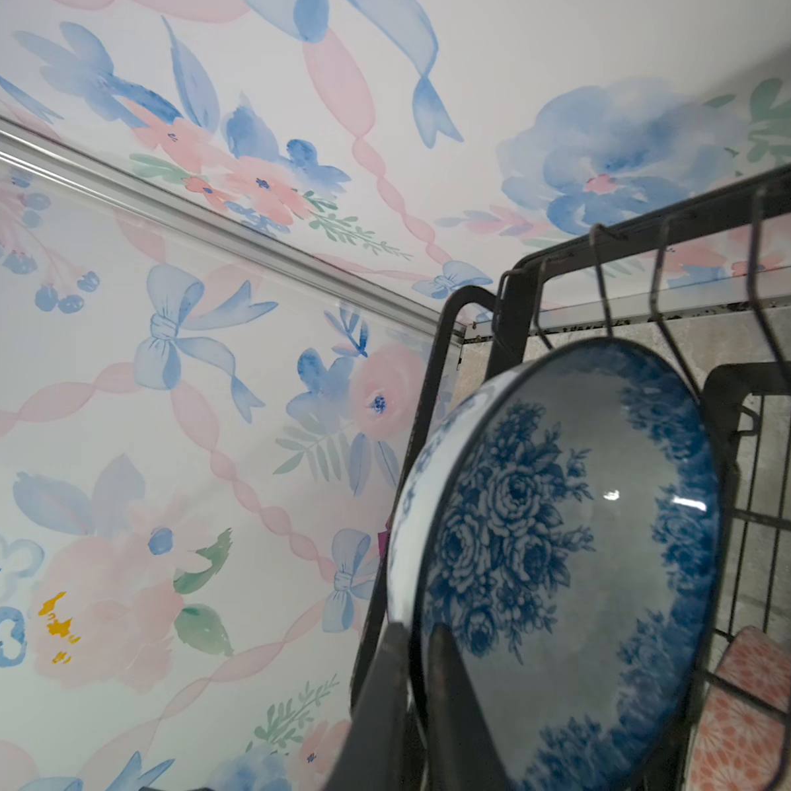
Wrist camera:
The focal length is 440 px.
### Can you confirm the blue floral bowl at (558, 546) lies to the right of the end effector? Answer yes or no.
yes

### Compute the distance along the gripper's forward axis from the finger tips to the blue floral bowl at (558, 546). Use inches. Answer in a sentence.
Along the tool axis, the blue floral bowl at (558, 546) sits beyond the tool tip by 1.7 inches.

